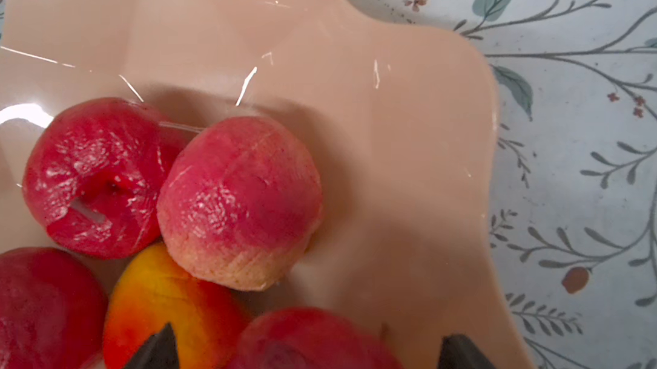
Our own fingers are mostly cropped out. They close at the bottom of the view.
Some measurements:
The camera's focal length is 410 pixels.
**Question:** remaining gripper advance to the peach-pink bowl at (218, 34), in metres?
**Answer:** 0.123 m

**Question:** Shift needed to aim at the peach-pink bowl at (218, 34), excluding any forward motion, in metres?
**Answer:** 0.043 m to the left, 0.040 m up

